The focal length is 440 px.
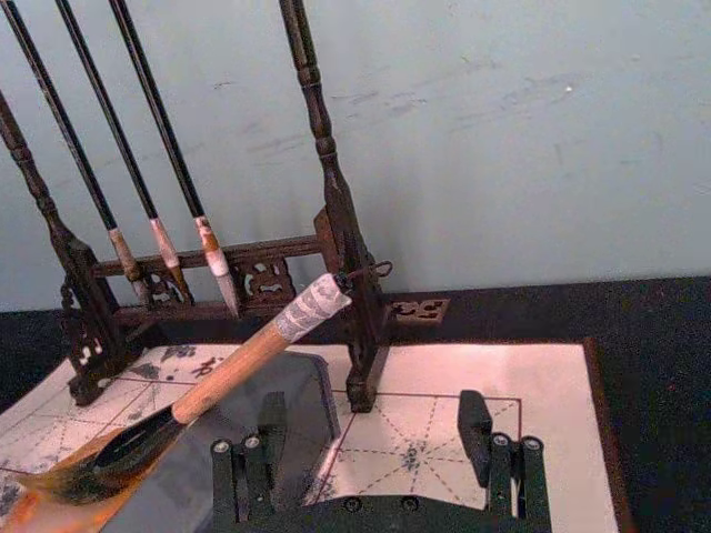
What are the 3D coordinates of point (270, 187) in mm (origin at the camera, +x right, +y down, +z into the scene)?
(-79, -77, 420)

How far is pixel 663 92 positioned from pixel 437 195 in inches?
6.60

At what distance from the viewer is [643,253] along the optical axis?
13.22 inches

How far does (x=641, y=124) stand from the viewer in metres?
0.299

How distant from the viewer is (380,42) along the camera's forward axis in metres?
0.330

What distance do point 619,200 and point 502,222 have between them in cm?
8.5

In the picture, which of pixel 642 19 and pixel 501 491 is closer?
pixel 501 491

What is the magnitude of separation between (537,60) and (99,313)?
40.2 centimetres

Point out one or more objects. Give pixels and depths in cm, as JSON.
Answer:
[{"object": "brush", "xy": [239, 372], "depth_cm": 19.0}]

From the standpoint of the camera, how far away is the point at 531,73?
307mm

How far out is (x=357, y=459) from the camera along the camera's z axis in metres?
0.248

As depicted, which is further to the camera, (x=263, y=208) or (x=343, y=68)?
(x=263, y=208)

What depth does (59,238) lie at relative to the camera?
35.3 centimetres

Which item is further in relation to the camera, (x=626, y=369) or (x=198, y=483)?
(x=626, y=369)

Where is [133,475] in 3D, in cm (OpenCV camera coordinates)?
(-10.8, 10.3, 21.3)

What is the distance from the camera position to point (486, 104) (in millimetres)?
326

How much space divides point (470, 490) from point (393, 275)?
23.0 cm

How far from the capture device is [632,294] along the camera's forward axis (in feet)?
1.061
